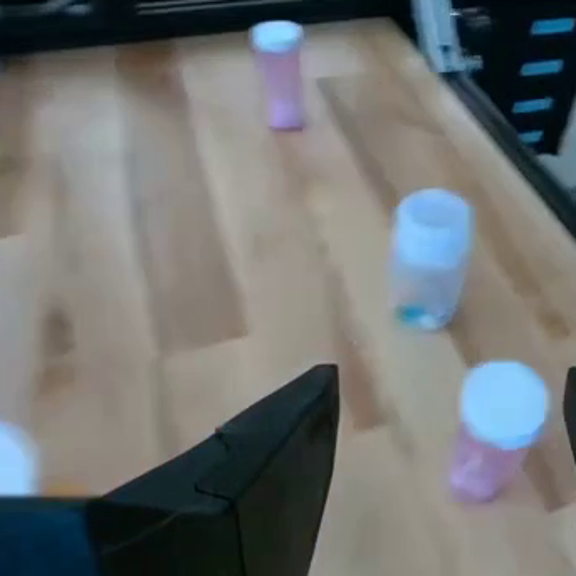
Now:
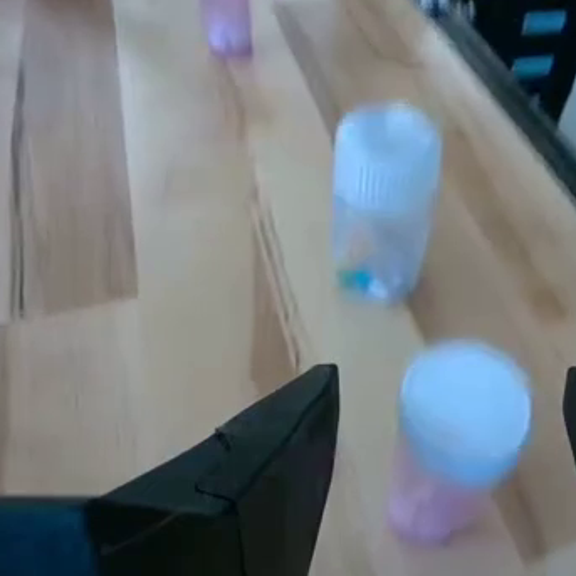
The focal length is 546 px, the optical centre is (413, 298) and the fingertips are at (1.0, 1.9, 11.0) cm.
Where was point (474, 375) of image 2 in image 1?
[507, 383]
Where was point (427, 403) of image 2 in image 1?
[474, 406]
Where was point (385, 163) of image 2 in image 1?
[434, 235]
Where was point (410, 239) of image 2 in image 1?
[449, 282]
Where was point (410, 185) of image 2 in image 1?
[450, 246]
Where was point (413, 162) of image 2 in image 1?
[454, 232]
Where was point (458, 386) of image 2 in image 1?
[499, 391]
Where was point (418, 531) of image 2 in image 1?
[472, 493]
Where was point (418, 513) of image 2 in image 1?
[471, 480]
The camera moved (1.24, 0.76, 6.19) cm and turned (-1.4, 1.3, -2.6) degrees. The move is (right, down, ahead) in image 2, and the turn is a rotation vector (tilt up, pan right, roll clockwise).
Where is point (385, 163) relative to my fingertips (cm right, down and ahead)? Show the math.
In image 1: (434, 235)
Lens distortion: small
Without the rotation = (434, 235) rotated by (1.4, -1.3, 2.6) degrees = (425, 222)
Shift in y = 222 - 163 = 59 px
Pixels from centre = 222 - 298 = -76 px
Depth = (focal length * move down - pixels from centre * move ahead) / shift = (546 * 0.76 - (-76) * 6.19) / 59 = (414.96 - (-470.44)) / 59 = 885.4 / 59 = 15.0 cm
Right of the camera = (x - centre x) * depth / focal length = (385 - 413) * 15.0 / 546 = -0.8 cm
Down from the camera = (y - centre y) * depth / focal length = (163 - 298) * 15.0 / 546 = -3.7 cm
From the fingertips = (right, down, depth) - fingertips = (-0.8, -3.7, 15.0) - (1.0, 1.9, 11.0) = (-1.8, -5.6, 4.0) cm
Between the fingers? no
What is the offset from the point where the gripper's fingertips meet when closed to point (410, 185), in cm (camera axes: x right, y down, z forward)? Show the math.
In image 1: (450, 246)
Lens distortion: small
Without the rotation = (450, 246) rotated by (1.4, -1.3, 2.6) degrees = (440, 234)
Shift in y = 234 - 185 = 49 px
Pixels from centre = 234 - 298 = -64 px
Depth = (focal length * move down - pixels from centre * move ahead) / shift = (546 * 0.76 - (-64) * 6.19) / 49 = (414.96 - (-396.16)) / 49 = 811.12 / 49 = 16.6 cm
Right of the camera = (x - centre x) * depth / focal length = (410 - 413) * 16.6 / 546 = -0.1 cm
Down from the camera = (y - centre y) * depth / focal length = (185 - 298) * 16.6 / 546 = -3.4 cm
From the fingertips = (right, down, depth) - fingertips = (-0.1, -3.4, 16.6) - (1.0, 1.9, 11.0) = (-1.1, -5.3, 5.6) cm
Between the fingers? no
